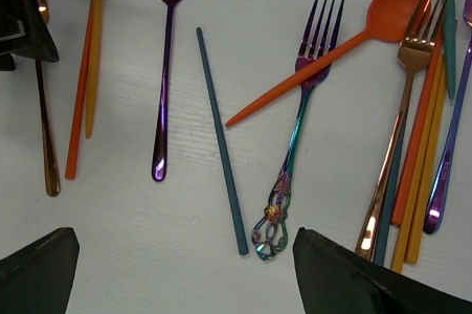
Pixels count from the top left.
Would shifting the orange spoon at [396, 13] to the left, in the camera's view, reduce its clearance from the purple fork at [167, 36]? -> yes
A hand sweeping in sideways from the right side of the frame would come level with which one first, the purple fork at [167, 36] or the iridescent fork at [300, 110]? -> the iridescent fork
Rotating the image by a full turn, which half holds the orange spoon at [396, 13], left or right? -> right
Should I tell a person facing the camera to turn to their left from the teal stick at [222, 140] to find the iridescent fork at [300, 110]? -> yes
